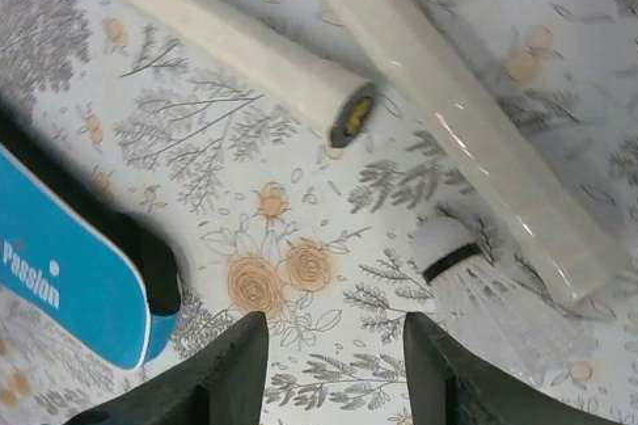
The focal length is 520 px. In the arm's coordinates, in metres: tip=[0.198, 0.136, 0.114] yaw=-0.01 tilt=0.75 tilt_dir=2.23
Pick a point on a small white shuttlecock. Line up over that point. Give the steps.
Small white shuttlecock: pixel (487, 311)
Going straight down, the gripper lands at: (425, 260)
Gap right in the picture ≈ 0.028 m
Gap up in the picture ≈ -0.016 m
Picture right, in the arm's axes = (cos(yaw), sin(yaw)) = (cos(-0.01), sin(-0.01)) = (1.000, -0.010)
Picture up, in the arm's axes = (-sin(yaw), cos(yaw)) = (0.010, 1.000)
Move = gap right * picture right + gap up * picture up = 0.028 * (1.000, -0.010) + (-0.016) * (0.010, 1.000) = (0.028, -0.016) m
Target = tip + move = (0.198, 0.136) + (0.028, -0.016) = (0.226, 0.120) m
Length of the move = sqrt(0.028^2 + (-0.016)^2) = 0.032 m
Lined up before moving (within 0.02 m)? 0.032 >= 0.02, so no
